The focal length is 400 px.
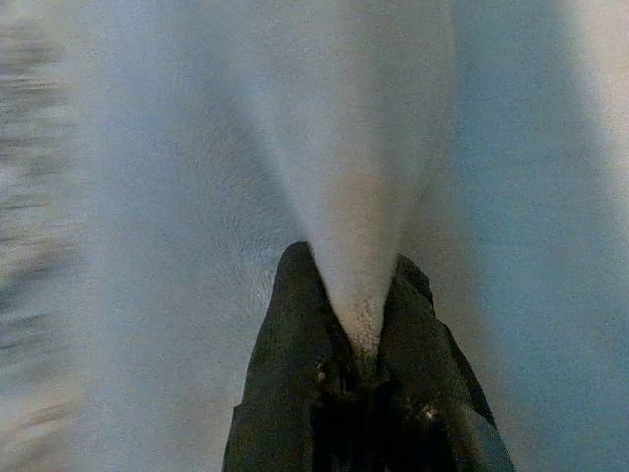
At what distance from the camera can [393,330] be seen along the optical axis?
63 millimetres

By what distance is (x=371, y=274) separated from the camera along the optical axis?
6.7cm

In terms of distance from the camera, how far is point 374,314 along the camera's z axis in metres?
0.064

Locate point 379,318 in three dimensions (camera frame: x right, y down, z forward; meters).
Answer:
(0.010, 0.014, 0.064)

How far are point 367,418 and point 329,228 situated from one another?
0.101 ft

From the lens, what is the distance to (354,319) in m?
0.064

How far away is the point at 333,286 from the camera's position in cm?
6.7

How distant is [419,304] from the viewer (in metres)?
0.067

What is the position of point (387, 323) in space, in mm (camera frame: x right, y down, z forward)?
(12, 14, 64)

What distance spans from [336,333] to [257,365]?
0.013 metres

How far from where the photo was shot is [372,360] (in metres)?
0.061

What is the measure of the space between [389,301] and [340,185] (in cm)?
2.2

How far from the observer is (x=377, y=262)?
2.68 inches

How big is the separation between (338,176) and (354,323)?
0.026m

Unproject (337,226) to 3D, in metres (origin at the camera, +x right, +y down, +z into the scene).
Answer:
(0.004, -0.001, 0.070)

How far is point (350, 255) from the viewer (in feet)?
0.224
